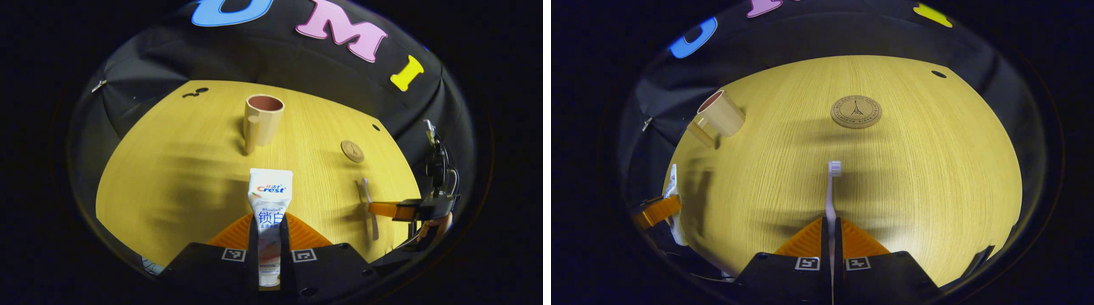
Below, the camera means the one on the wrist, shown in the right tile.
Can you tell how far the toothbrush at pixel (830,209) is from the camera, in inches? That's 6.0 inches.
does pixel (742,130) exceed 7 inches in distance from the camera yep
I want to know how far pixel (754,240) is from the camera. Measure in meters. Around 0.161 meters.
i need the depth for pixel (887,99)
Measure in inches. About 10.0 inches.
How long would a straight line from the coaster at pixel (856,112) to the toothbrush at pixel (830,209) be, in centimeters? Looks like 19.3 centimeters.
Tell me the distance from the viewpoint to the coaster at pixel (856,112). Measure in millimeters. Somewhere near 249 millimeters.
